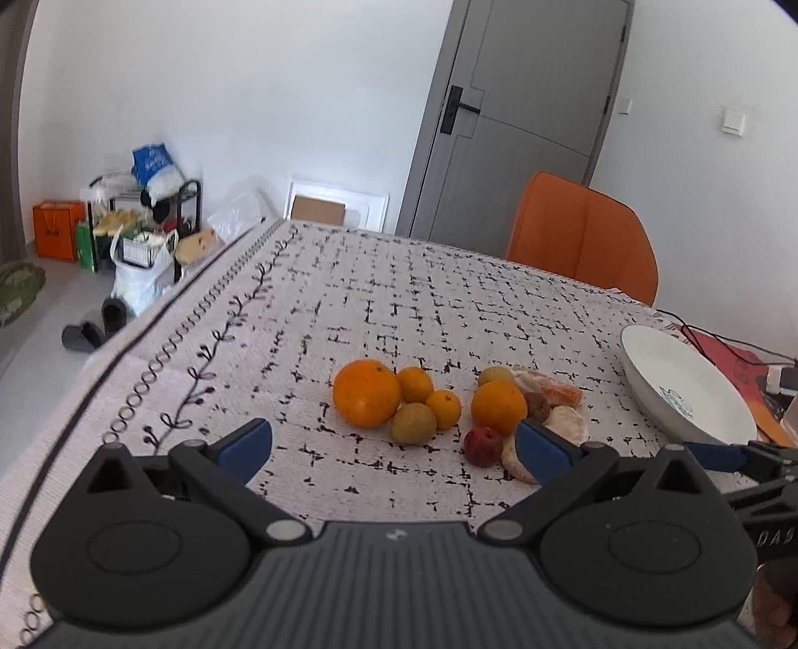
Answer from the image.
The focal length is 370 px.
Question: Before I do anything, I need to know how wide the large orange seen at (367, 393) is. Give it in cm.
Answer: Around 4.0 cm

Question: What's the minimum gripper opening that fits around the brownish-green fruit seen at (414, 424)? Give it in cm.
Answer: Around 2.7 cm

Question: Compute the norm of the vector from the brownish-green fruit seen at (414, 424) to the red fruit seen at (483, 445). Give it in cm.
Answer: Around 4.3 cm

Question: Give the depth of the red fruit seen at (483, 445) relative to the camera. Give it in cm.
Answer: Around 20.6 cm

